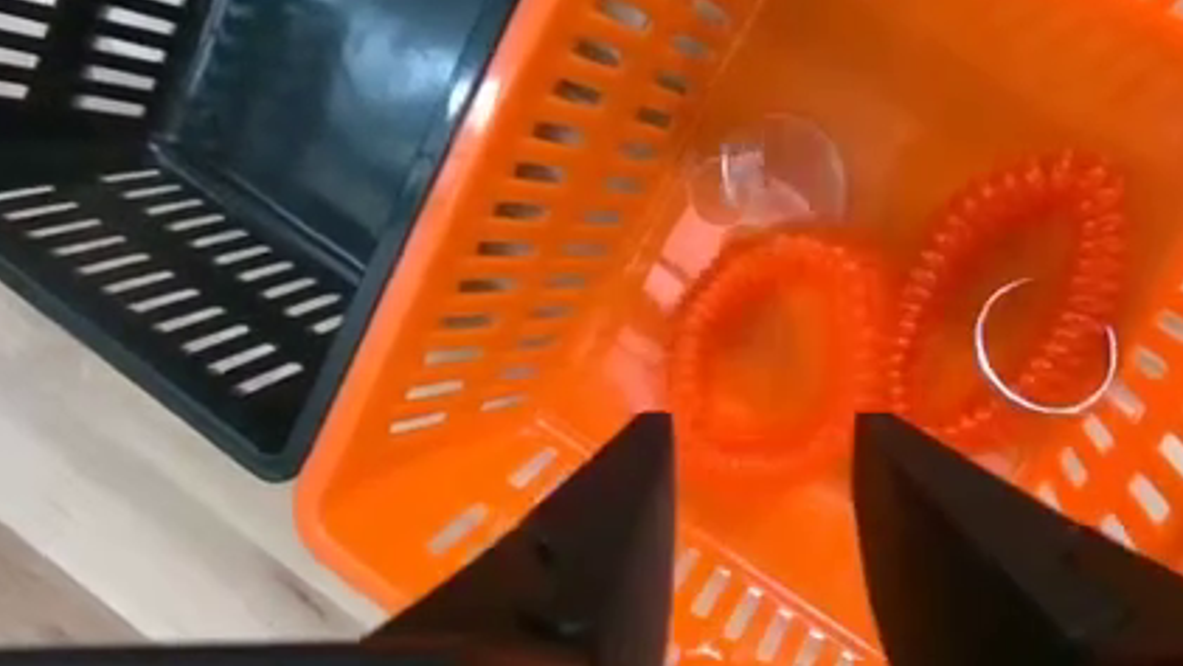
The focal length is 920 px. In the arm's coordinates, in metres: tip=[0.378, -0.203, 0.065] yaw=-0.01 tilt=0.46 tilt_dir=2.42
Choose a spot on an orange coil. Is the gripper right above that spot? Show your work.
Orange coil: at (751, 445)
Spot straight below the gripper: (866, 375)
Error right in the image ≈ -0.022 m
Error up in the image ≈ -0.015 m
Image right, in the arm's axes = (cos(yaw), sin(yaw)) = (cos(-0.01), sin(-0.01)) = (1.000, -0.010)
Image up, in the arm's axes = (-sin(yaw), cos(yaw)) = (0.010, 1.000)
Move = error right × image right + error up × image up = -0.022 × (1.000, -0.010) + (-0.015) × (0.010, 1.000) = (-0.022, -0.015) m
New position = tip + move = (0.378, -0.203) + (-0.022, -0.015) = (0.356, -0.218) m
Distance to move = √((-0.022)² + (-0.015)²) = 0.027 m
Lined up (within 0.02 m)? 0.027 ≥ 0.02, so no
